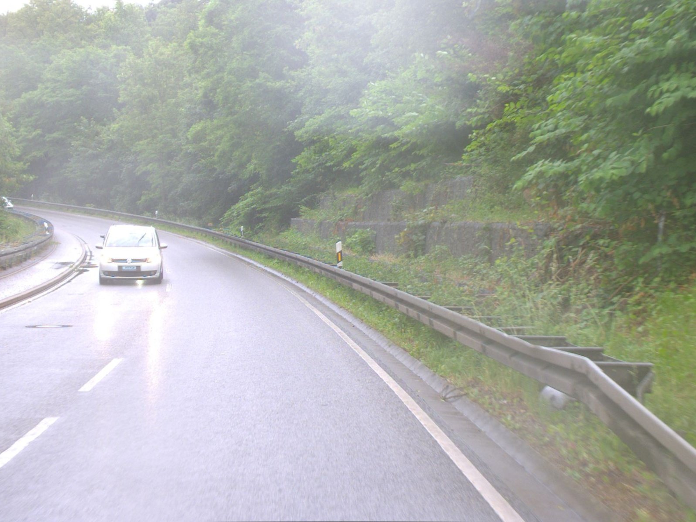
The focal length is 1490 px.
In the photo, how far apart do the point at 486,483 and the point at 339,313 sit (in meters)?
20.0

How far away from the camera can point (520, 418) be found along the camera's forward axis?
40.0 ft

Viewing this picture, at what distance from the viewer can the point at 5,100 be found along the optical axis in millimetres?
68979

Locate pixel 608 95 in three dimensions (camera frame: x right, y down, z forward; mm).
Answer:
(3285, -2075, 18813)

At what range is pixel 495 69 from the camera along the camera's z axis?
2918 cm

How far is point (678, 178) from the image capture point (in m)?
16.4

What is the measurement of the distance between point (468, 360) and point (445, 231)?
1401 cm

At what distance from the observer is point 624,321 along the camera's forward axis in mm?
16464

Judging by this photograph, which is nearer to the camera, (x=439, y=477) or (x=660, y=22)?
(x=439, y=477)

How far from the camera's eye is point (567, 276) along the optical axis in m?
18.6

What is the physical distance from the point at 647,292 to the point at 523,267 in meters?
4.24

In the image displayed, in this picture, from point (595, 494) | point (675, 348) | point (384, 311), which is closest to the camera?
point (595, 494)

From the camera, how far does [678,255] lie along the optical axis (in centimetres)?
1573

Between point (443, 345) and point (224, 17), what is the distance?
55617mm

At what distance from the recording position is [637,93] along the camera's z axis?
60.0 feet

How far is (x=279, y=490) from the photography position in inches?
359

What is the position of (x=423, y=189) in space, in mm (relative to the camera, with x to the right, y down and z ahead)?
(1891, -1771, 37210)

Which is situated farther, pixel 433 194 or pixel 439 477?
pixel 433 194

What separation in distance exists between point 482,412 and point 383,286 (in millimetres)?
12363

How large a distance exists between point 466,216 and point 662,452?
66.5 ft

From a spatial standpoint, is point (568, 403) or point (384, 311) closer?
point (568, 403)

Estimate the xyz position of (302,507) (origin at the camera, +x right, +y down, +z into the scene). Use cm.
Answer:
(-26, 140, 852)

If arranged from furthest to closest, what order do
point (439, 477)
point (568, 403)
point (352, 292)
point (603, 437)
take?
point (352, 292) → point (568, 403) → point (603, 437) → point (439, 477)
